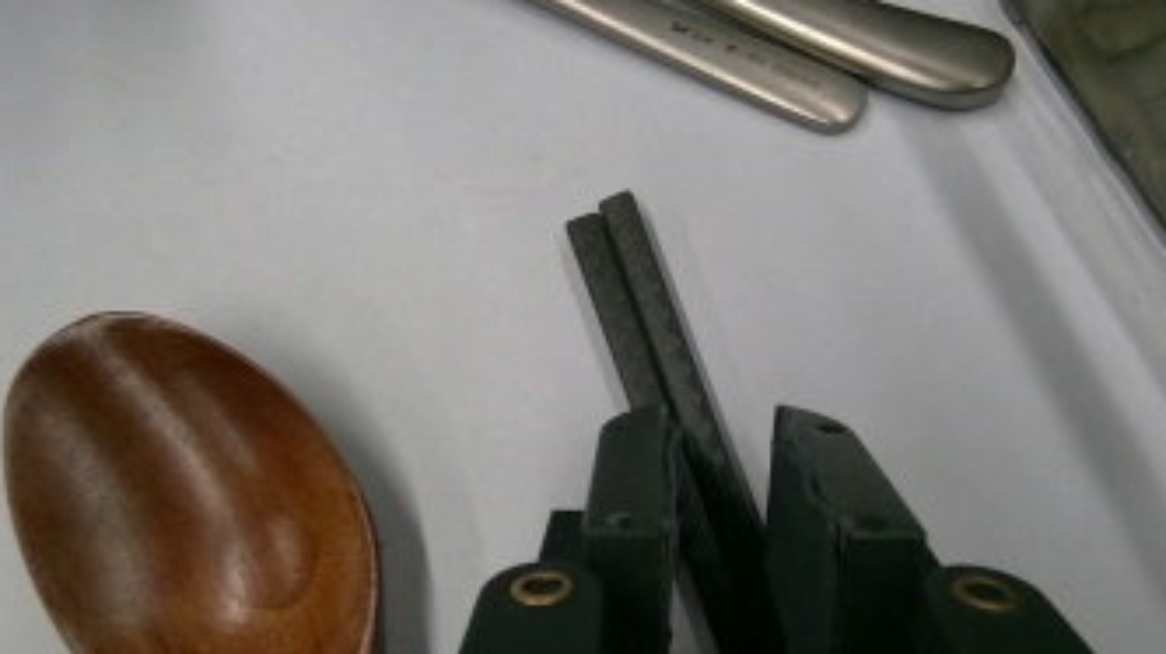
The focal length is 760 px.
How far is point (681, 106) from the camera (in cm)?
14.0
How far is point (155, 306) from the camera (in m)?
0.13
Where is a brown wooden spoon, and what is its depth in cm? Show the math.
Location: (183, 501)
Endpoints: (20, 542), (360, 491)
Span in the image = sqrt((360 - 20)**2 + (542 - 491)**2) = 344 px
Real span ~ 4.3 cm
Distance = focal length * real span / span in the image = 760 * 4.3 / 344 = 9.5 cm
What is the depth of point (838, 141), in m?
0.14
